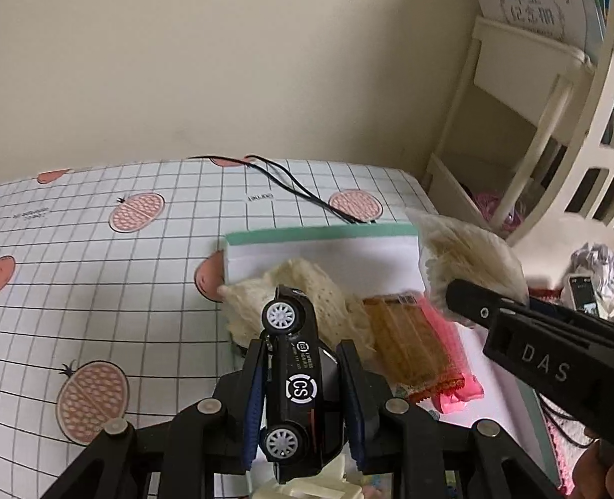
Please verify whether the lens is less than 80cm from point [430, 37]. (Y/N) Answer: Y.
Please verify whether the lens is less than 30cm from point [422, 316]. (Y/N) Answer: Y.
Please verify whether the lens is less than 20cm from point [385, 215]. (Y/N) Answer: N.
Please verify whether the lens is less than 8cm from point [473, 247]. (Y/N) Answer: N.
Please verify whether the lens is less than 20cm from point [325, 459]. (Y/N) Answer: Y.
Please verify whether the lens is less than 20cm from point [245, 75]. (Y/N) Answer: N.
